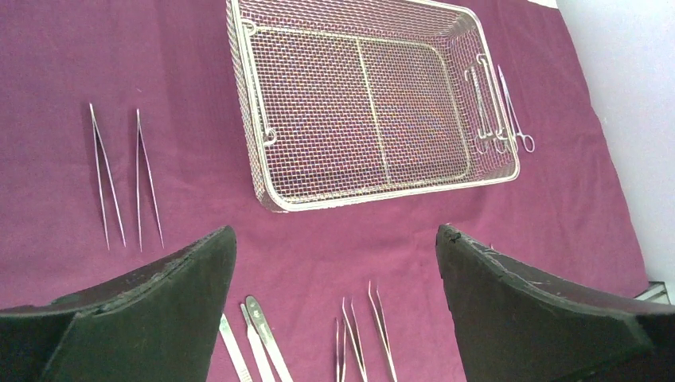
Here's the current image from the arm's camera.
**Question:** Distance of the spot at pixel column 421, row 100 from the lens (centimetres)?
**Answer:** 49.2 centimetres

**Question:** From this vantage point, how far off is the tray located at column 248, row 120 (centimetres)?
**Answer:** 32.7 centimetres

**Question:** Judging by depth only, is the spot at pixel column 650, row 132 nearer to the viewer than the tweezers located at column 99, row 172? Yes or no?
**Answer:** no

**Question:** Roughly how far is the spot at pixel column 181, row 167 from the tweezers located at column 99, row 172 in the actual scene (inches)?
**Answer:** 2.6 inches

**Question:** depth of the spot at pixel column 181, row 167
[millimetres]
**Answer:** 333 millimetres

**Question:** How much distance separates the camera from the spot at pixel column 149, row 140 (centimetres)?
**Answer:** 32.5 centimetres

